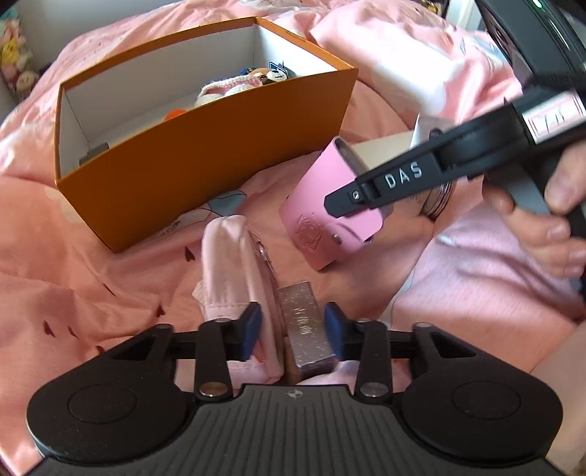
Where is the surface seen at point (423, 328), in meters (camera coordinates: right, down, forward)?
(0.048, 0.031, 0.090)

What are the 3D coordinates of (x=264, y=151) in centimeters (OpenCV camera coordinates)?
(-3.0, -9.4, 26.4)

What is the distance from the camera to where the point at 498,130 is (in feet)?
0.222

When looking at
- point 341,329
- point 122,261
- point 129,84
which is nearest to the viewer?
point 341,329

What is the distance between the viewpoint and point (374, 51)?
1.026ft

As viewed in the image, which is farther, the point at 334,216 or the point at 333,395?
the point at 334,216

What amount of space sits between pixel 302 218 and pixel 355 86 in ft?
0.796

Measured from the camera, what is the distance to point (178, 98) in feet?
1.160

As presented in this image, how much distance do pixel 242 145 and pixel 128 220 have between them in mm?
126

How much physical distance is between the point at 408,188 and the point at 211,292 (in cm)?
11.9

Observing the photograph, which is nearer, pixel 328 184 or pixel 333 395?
pixel 333 395

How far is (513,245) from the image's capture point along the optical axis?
139 millimetres

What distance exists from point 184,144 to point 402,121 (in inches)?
11.84

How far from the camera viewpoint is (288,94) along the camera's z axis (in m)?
0.219

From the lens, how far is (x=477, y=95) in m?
0.254

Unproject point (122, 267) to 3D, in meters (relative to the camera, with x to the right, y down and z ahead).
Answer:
(-0.158, 0.021, 0.215)

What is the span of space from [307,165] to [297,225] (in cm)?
8.6

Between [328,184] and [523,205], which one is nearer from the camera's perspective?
[523,205]

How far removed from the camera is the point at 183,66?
0.310 m

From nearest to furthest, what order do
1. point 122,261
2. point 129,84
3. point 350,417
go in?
point 350,417 < point 122,261 < point 129,84

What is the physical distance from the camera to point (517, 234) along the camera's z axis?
0.115m

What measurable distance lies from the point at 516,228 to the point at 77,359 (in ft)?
0.954

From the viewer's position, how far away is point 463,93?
0.884ft
